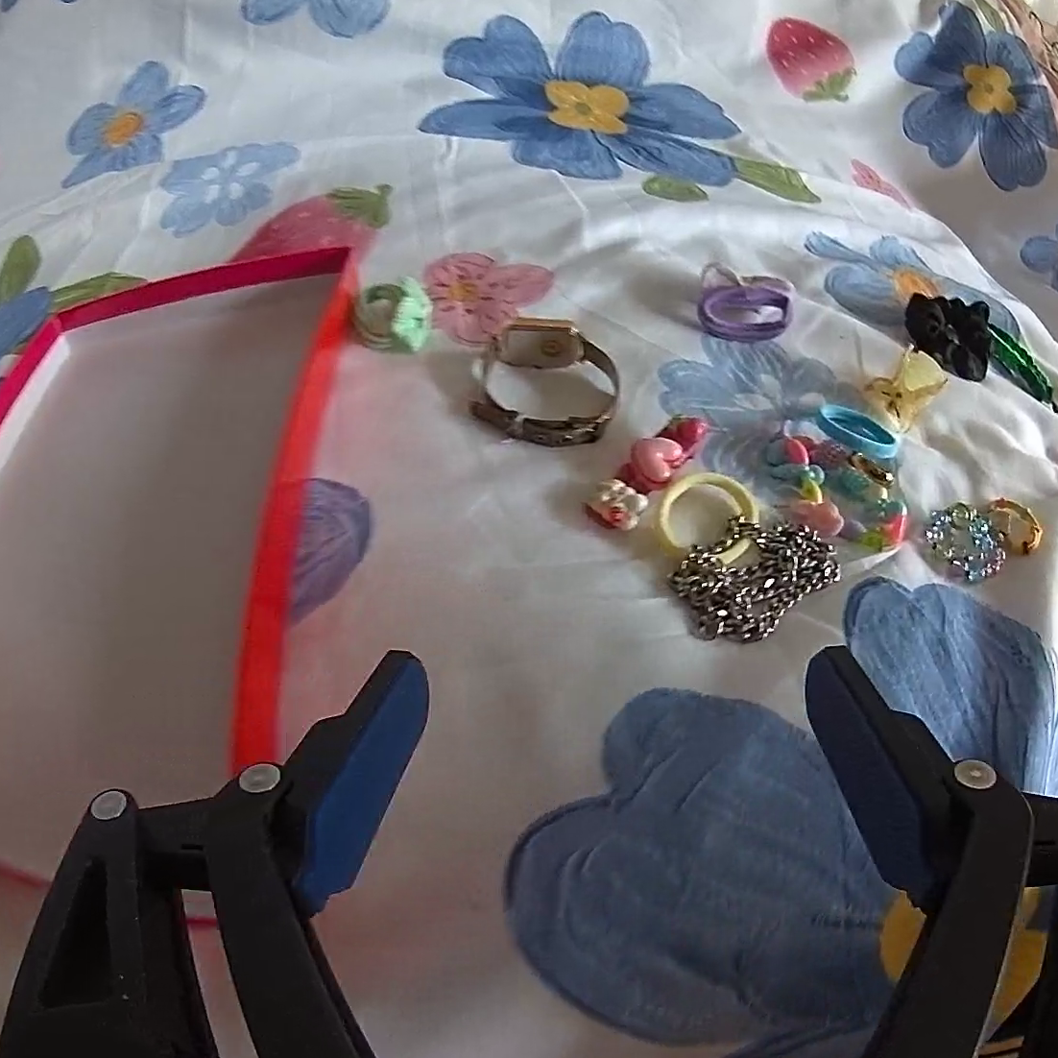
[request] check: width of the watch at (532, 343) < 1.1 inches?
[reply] no
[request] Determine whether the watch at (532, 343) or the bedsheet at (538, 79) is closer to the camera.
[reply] the watch
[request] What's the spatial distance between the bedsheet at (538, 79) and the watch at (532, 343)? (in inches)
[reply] 14.5 inches
